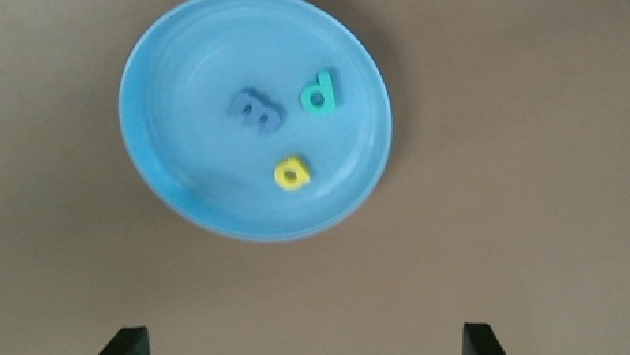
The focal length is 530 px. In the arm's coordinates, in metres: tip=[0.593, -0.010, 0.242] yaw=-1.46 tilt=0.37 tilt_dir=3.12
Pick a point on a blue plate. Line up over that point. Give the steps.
Blue plate: pixel (233, 79)
Where the gripper would land: (343, 73)
Error right in the picture: about -0.080 m
Error up in the picture: about -0.005 m
Picture right, in the arm's axes = (cos(yaw), sin(yaw)) = (cos(-1.46), sin(-1.46)) = (0.111, -0.994)
Picture up, in the arm's axes = (-sin(yaw), cos(yaw)) = (0.994, 0.111)
Move = error right * picture right + error up * picture up = -0.080 * (0.111, -0.994) + (-0.005) * (0.994, 0.111) = (-0.014, 0.079) m
Target = tip + move = (0.593, -0.010) + (-0.014, 0.079) = (0.579, 0.069) m
Distance to move = sqrt((-0.014)^2 + 0.079^2) = 0.080 m
Already lined up (within 0.02 m)? 0.080 >= 0.02, so no
